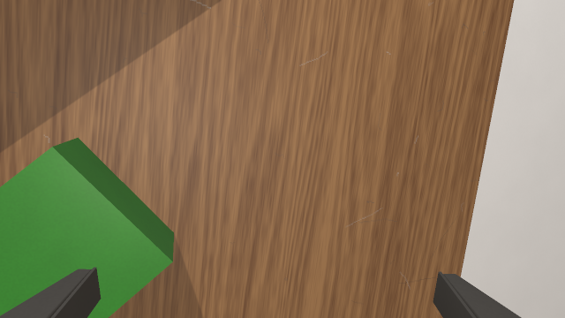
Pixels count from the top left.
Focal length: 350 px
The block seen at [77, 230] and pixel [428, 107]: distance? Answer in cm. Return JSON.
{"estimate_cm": 16.2}
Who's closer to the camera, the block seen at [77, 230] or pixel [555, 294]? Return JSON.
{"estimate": "block seen at [77, 230]"}
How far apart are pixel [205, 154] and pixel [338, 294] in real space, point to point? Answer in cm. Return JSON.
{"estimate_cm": 9.9}
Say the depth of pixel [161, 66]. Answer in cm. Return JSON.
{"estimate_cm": 14.0}
